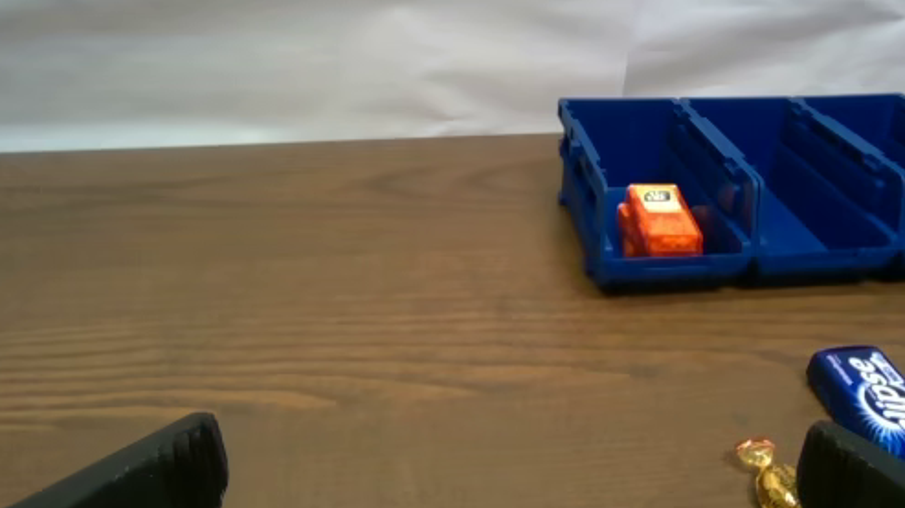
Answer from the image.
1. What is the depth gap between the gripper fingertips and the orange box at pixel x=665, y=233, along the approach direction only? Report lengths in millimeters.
About 280 mm.
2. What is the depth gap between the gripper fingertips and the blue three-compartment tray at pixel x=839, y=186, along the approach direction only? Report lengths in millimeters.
About 344 mm.
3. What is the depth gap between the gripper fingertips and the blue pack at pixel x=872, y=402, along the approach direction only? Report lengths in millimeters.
About 163 mm.
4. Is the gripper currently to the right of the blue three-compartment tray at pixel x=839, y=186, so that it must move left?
No.
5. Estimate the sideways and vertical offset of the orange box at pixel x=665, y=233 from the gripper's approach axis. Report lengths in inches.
3.5 in to the right and 3.8 in down.
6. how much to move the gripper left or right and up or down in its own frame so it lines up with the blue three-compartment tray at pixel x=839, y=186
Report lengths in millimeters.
225 mm to the right and 85 mm down.
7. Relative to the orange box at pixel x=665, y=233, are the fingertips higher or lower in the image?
Lower.
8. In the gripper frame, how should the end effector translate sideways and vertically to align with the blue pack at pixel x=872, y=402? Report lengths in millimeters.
173 mm to the right and 128 mm down.
